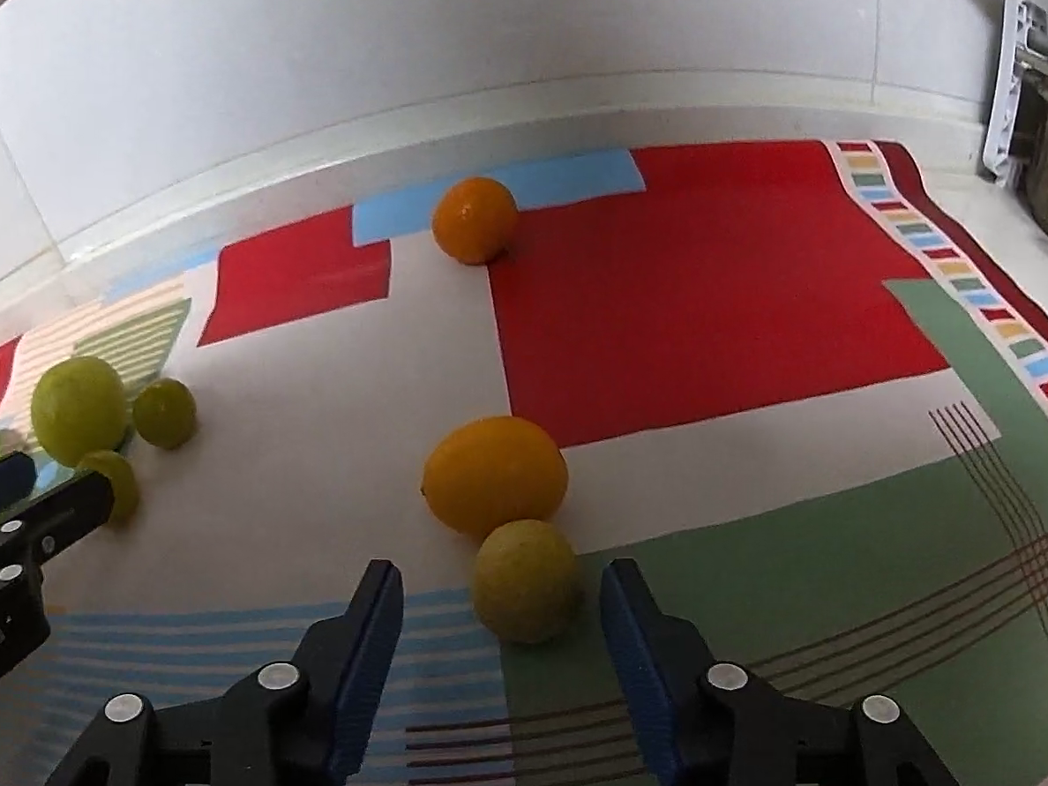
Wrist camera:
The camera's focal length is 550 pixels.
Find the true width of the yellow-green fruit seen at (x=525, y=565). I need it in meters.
0.024
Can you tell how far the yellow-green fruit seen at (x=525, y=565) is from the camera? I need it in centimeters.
11.8
